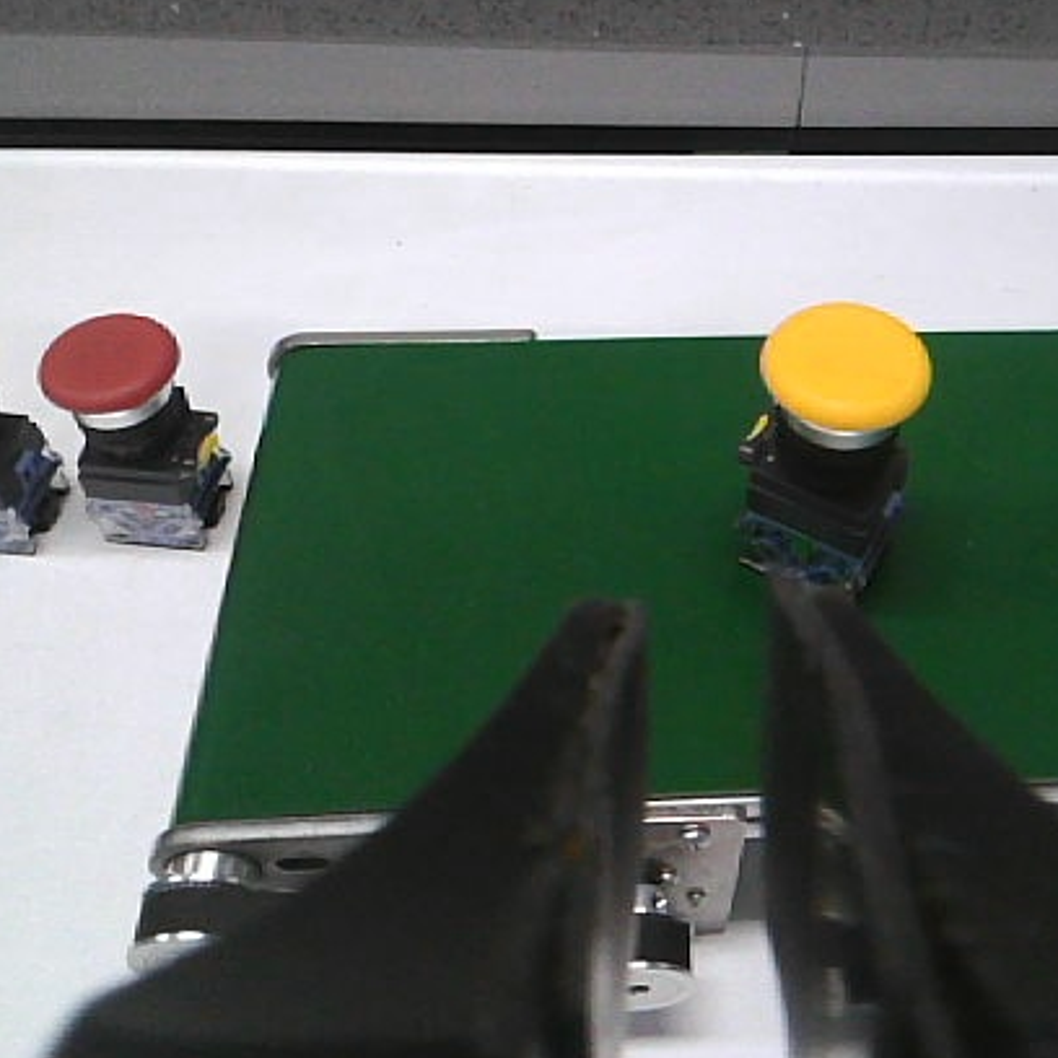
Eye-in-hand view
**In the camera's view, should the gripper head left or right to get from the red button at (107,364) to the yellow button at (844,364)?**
right

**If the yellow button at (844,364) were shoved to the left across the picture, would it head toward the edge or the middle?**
the middle

